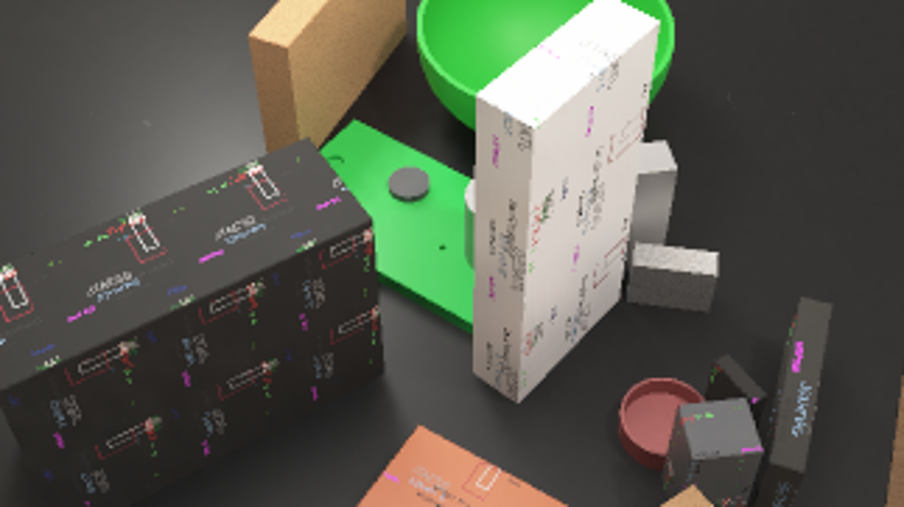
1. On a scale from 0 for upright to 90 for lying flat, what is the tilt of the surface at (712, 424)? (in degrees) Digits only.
90
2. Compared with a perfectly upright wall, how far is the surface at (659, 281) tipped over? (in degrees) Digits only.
2
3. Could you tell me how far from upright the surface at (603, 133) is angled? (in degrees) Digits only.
0
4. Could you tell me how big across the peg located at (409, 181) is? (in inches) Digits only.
1.2
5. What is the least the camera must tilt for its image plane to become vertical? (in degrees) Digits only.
50
